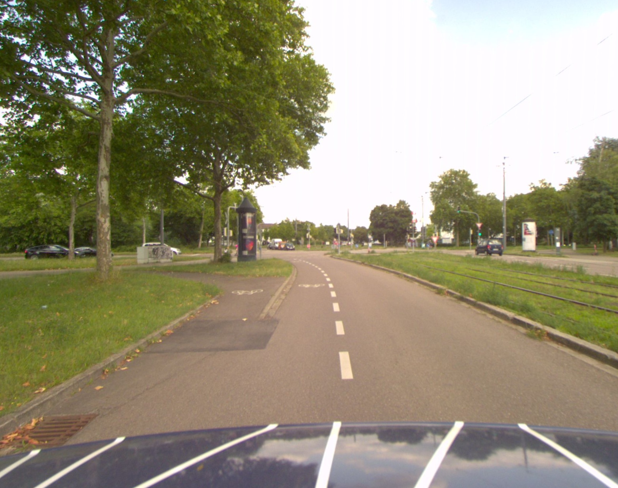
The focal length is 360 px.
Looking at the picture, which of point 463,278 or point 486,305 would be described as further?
point 463,278

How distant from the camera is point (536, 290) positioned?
10.9 metres

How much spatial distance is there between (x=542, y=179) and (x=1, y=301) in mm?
72693

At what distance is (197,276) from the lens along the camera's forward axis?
55.2 ft

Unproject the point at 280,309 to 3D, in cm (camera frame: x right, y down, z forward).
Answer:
(-68, 163, 912)

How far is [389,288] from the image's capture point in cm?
1178

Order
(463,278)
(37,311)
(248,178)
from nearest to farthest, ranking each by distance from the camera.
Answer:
(37,311) < (463,278) < (248,178)

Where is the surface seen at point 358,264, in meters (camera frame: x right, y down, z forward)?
(3.41, 1.37, 23.69)

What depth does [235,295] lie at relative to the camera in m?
10.9

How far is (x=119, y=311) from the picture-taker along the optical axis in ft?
26.3

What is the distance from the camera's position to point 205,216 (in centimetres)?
6067

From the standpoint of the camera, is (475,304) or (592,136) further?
(592,136)

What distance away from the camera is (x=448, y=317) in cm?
735

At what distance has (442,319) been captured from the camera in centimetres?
715

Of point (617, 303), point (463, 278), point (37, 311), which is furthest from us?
point (463, 278)

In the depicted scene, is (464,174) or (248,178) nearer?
(248,178)

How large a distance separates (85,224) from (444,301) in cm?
5866

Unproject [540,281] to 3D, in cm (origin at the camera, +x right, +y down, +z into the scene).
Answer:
(916, 147, 1348)

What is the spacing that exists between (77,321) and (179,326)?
1.82 metres

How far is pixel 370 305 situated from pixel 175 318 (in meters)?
4.47

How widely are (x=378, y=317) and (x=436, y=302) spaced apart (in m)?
2.20

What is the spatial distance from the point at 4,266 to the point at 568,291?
32.1 meters

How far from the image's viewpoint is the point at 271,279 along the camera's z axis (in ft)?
48.8
